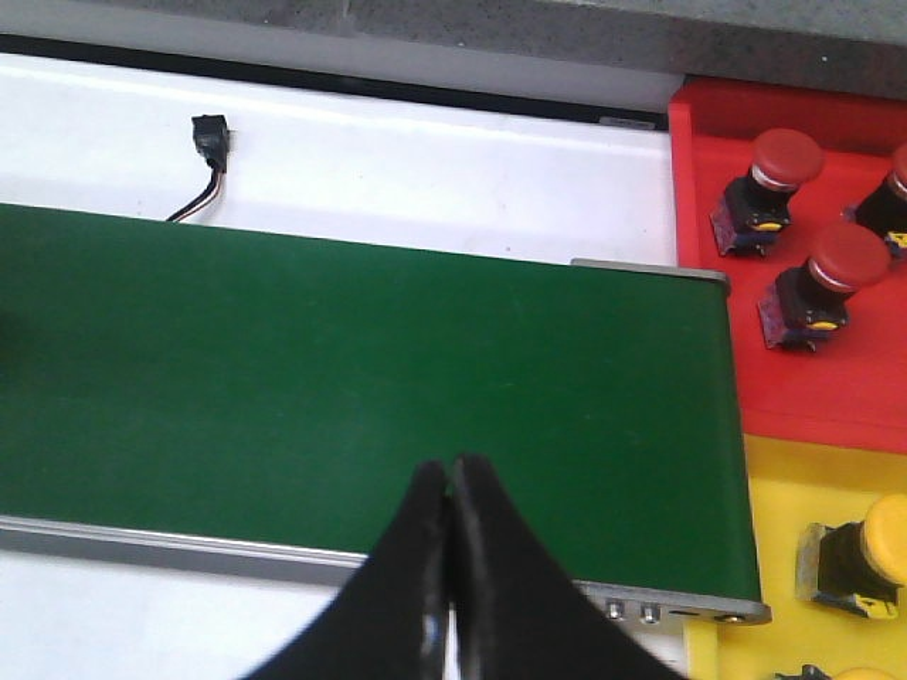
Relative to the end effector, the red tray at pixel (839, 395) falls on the right.
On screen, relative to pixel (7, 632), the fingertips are higher.
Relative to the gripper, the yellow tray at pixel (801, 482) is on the right.
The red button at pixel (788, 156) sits 333 mm from the gripper's fingertips.
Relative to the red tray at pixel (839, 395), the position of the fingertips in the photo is lower.
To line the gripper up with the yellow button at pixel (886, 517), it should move 170 mm to the right and 100 mm down.
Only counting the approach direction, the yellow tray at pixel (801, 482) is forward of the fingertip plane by 211 mm.
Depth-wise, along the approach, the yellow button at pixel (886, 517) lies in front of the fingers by 139 mm.
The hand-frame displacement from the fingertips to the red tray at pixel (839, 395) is 209 mm to the right, 101 mm down and 251 mm forward.
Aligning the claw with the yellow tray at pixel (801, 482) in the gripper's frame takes 175 mm to the right and 131 mm down.
